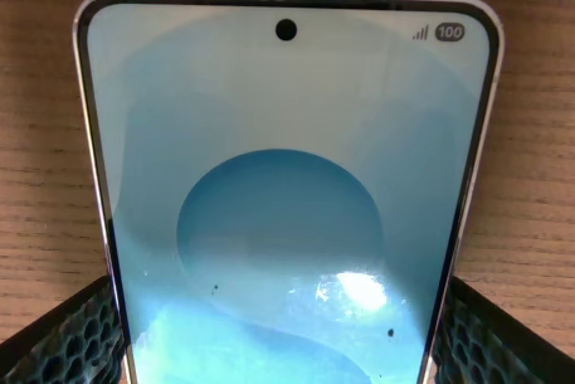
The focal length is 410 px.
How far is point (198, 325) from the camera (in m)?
0.09
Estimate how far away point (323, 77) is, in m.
0.07
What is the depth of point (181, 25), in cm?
6.6
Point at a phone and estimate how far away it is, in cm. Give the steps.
Pixel: (288, 105)
Opposite edges: (96, 185), (472, 185)
Apparent span = 472 − 96 = 376 px
Real span ≈ 7.0 cm
Depth = focal length × real span / apparent span = 410 × 7.0 / 376 = 7.6 cm
